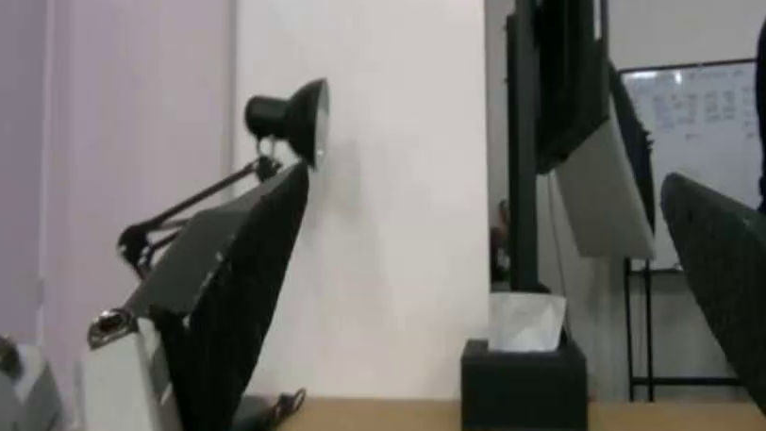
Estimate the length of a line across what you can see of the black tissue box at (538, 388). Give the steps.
Physical size: about 19.3 cm
Edges: (461, 388), (586, 389)
Size in pixels = sqrt((586 - 461)^2 + (389 - 388)^2) = 125 px
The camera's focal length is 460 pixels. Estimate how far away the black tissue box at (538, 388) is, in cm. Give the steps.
Depth = focal length * physical size / size in pixels = 460 * 19.3 / 125 = 71.0 cm
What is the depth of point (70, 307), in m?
0.969
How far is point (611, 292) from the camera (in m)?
2.837
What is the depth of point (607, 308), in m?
2.834
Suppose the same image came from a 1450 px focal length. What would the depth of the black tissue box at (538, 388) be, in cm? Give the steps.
Depth = focal length * physical size / size in pixels = 1450 * 19.3 / 125 = 223.9 cm
